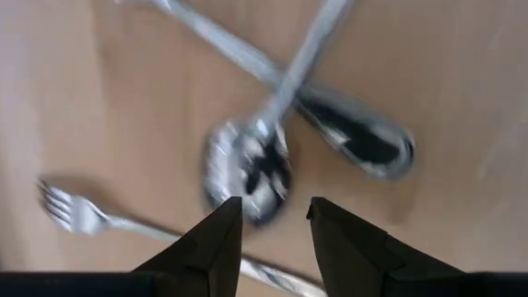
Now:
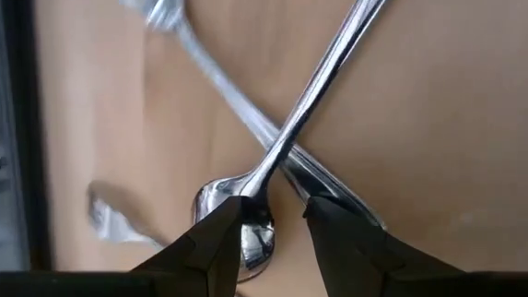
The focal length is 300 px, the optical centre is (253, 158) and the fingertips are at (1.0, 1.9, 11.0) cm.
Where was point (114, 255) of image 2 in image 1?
[78, 246]
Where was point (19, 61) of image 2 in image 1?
out of view
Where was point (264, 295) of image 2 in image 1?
[277, 249]
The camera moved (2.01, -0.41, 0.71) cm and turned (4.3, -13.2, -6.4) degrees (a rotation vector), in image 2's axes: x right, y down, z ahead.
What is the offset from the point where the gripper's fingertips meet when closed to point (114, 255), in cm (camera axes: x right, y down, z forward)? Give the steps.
Match in image 1: (78, 246)
Lens distortion: small
Without the rotation = (78, 246) rotated by (-4.3, 13.2, 6.4) degrees = (149, 246)
Shift in x = 149 - 114 = 35 px
Pixels from centre = 149 - 253 = -104 px
Depth = (focal length · move right - pixels from centre · move ahead) / shift = (300 · 2.01 - (-104) · 0.71) / 35 = (603 - (-73.84)) / 35 = 676.84 / 35 = 19.3 cm
Right of the camera = (x - centre x) · depth / focal length = (114 - 253) · 19.3 / 300 = -8.9 cm
Down from the camera = (y - centre y) · depth / focal length = (255 - 158) · 19.3 / 300 = 6.2 cm
From the fingertips = (right, down, depth) - fingertips = (-8.9, 6.2, 19.3) - (1.0, 1.9, 11.0) = (-9.9, 4.3, 8.3) cm
Between the fingers? no
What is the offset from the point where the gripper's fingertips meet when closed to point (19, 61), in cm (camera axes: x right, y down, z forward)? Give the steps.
Match in image 1: out of view, so can't triangulate
Estimated depth ≈ 19.8 cm
Right of the camera ≈ -15.7 cm
Down from the camera ≈ -6.5 cm
From the fingertips = (right, down, depth) - fingertips = (-15.7, -6.5, 19.8) - (1.0, 1.9, 11.0) = (-16.7, -8.4, 8.8) cm
Between the fingers? no
